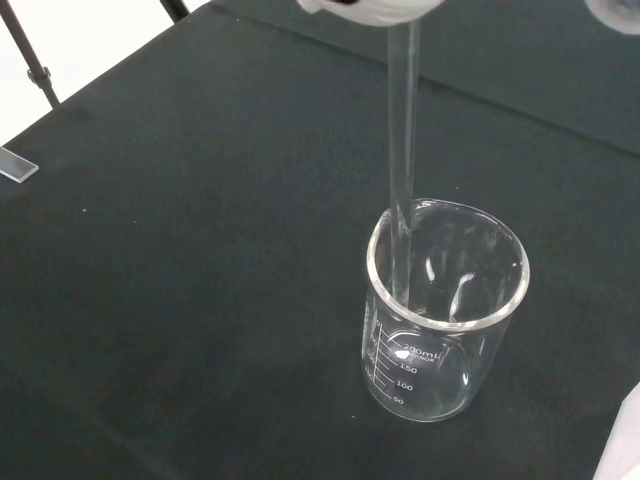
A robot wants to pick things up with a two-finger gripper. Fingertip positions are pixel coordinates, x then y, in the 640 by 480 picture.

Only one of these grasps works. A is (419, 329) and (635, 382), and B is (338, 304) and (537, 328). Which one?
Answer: B

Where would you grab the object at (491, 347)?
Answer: [[343, 271], [538, 322]]

